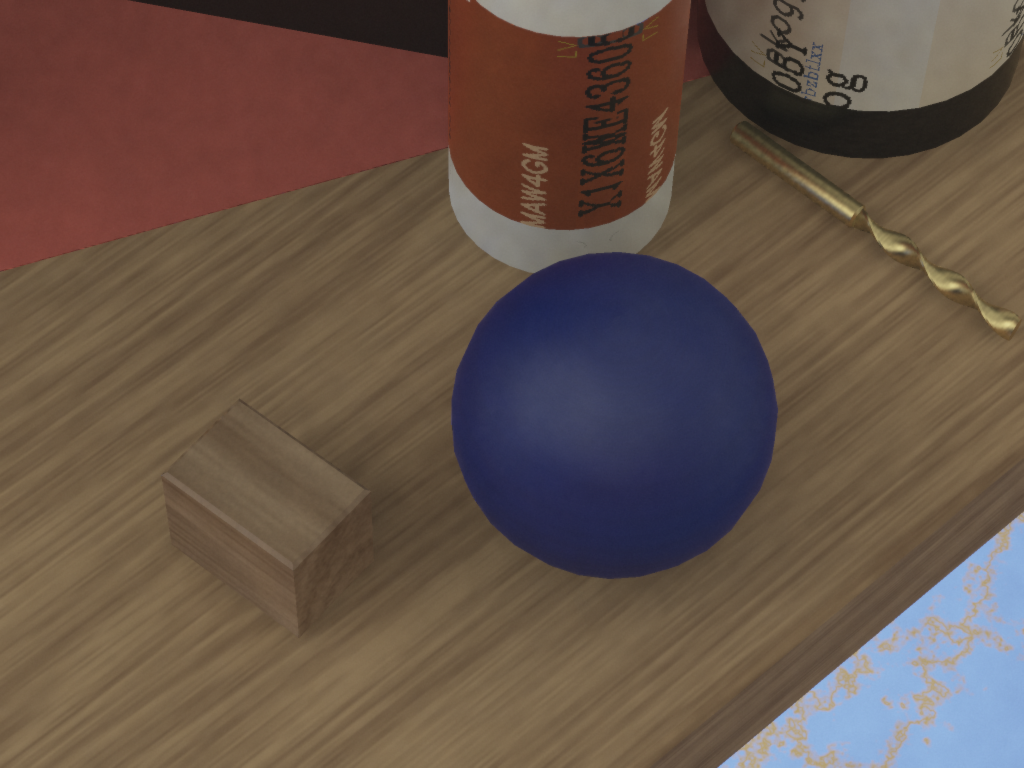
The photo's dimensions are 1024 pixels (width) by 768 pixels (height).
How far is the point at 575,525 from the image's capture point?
519mm

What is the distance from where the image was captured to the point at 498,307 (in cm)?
53.2

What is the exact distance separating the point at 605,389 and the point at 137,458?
3.98 inches

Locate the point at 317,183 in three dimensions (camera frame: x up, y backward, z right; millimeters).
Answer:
(39, -602, -38)

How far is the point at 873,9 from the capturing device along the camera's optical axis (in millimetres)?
570

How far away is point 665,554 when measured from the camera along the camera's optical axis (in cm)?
52.6

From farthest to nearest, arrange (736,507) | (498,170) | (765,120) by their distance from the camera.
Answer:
(765,120) > (498,170) > (736,507)

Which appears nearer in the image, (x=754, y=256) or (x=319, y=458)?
(x=319, y=458)

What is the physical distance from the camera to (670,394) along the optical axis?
513mm

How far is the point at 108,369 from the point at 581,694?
110 millimetres

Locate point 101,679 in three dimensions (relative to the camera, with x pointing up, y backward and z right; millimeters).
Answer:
(-52, -542, -72)

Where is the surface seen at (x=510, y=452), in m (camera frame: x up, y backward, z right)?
(-0.011, -0.519, 0.000)

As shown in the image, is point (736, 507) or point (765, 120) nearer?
point (736, 507)

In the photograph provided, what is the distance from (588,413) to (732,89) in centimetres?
12.1

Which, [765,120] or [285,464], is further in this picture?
[765,120]

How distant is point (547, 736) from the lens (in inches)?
21.14

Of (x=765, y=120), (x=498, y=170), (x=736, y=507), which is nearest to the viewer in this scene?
(x=736, y=507)

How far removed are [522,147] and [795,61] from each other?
6.3cm

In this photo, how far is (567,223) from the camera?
57.6 centimetres

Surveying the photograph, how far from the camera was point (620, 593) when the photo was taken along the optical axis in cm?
55.3

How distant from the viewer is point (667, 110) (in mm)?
564

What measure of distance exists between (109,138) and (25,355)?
5.2 centimetres

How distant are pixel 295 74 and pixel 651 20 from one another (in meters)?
0.106
